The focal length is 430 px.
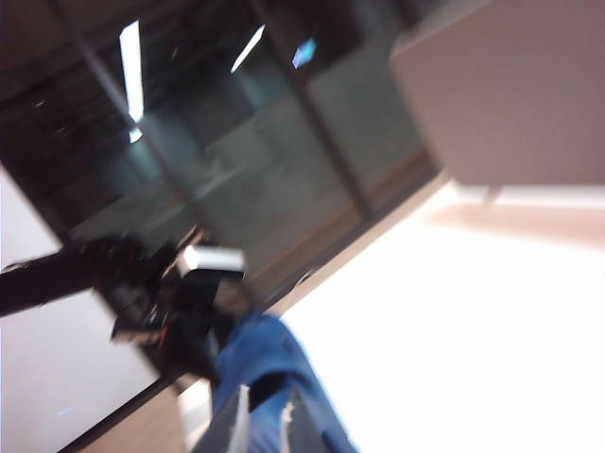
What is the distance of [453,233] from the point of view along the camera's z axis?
2.813 ft

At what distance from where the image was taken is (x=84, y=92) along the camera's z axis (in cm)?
267.9

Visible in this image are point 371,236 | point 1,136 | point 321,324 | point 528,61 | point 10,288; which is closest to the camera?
point 10,288

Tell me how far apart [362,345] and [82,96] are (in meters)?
2.67

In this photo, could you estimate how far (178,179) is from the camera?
113.17 inches

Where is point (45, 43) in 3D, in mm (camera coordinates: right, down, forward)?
(-1578, -1093, 2591)

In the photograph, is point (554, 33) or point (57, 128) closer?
point (554, 33)

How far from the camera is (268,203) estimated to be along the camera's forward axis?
10.126 feet

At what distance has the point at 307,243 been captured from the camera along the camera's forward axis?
10.549ft

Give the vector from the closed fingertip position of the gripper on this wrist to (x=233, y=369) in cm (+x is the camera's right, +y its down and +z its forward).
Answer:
(-6.1, 9.9, 31.0)

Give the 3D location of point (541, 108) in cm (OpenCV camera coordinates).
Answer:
(33.9, -17.0, 62.8)

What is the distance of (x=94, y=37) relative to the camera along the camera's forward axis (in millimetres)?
2664

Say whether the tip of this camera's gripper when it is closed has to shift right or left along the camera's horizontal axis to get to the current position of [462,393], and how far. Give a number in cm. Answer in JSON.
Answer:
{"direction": "right", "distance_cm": 19.0}

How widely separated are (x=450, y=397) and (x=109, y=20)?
2.98 meters

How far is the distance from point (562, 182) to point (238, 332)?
553 mm

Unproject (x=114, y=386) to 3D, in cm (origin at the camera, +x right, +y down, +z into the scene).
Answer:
(-56.8, 47.6, 127.2)

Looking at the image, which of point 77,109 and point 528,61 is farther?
point 77,109

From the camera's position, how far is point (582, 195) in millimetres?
666

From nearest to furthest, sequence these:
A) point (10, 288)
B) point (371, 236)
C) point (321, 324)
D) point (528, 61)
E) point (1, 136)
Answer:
point (10, 288) → point (528, 61) → point (321, 324) → point (1, 136) → point (371, 236)

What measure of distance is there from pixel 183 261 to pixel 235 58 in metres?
2.76

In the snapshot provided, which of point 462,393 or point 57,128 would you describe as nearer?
point 462,393

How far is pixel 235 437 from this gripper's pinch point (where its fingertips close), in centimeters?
1.4

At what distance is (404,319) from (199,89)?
8.458 feet

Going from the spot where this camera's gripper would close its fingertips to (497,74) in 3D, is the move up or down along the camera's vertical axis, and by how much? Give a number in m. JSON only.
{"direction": "up", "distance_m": 0.266}

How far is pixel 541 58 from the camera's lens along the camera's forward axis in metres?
0.58

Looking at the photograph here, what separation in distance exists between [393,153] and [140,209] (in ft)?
6.26

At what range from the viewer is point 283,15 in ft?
9.87
